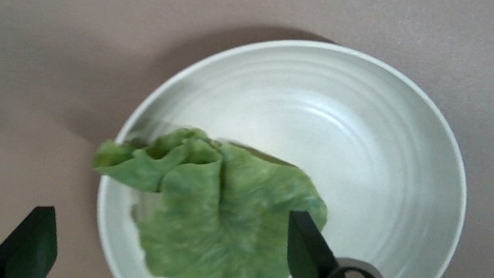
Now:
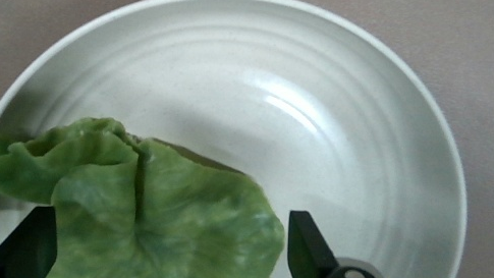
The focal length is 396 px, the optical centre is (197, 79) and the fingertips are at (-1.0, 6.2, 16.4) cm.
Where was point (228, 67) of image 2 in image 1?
[286, 89]
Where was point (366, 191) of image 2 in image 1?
[389, 178]
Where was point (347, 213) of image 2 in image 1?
[375, 195]
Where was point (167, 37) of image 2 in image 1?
[241, 69]
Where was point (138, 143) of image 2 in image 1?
[220, 146]
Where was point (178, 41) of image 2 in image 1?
[249, 71]
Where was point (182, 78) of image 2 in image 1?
[251, 98]
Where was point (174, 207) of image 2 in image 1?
[246, 193]
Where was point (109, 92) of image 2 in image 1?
[199, 108]
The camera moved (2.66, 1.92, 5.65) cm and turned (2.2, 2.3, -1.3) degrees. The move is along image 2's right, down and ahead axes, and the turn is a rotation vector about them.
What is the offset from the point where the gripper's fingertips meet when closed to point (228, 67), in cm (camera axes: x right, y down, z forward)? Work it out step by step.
Same point in image 1: (286, 89)
Lens distortion: small
Corrected for the turn = (286, 89) rotated by (-2.2, -2.3, 1.3) degrees = (269, 106)
Shift in x = 269 − 228 = 41 px
Pixels from centre = 269 − 197 = 72 px
Depth = (focal length × move right − pixels from centre × move ahead) / shift = (396 × 2.66 − 72 × 5.65) / 41 = (1053.36 − 406.8) / 41 = 646.56 / 41 = 15.8 cm
Right of the camera = (x − centre x) × depth / focal length = (228 − 197) × 15.8 / 396 = 1.2 cm
Down from the camera = (y − centre y) × depth / focal length = (67 − 79) × 15.8 / 396 = -0.5 cm
From the fingertips = (right, down, depth) − fingertips = (1.2, -0.5, 15.8) − (-1.0, 6.2, 16.4) = (2.2, -6.7, -0.6) cm
Would the fingertips close on that exact spot? no
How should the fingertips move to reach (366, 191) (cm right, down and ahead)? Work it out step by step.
Same point in image 1: (389, 178)
Lens distortion: small
Corrected for the turn = (389, 178) rotated by (-2.2, -2.3, 1.3) degrees = (369, 196)
Shift in y = 196 − 191 = 5 px, too small to triangulate
Depth by eye ≈ 17.4 cm
Right of the camera = (x − centre x) × depth / focal length = (366 − 197) × 17.4 / 396 = 7.4 cm
Down from the camera = (y − centre y) × depth / focal length = (191 − 79) × 17.4 / 396 = 4.9 cm
From the fingertips = (right, down, depth) − fingertips = (7.4, 4.9, 17.4) − (-1.0, 6.2, 16.4) = (8.4, -1.3, 1.0) cm
Would the fingertips close on that exact spot? no
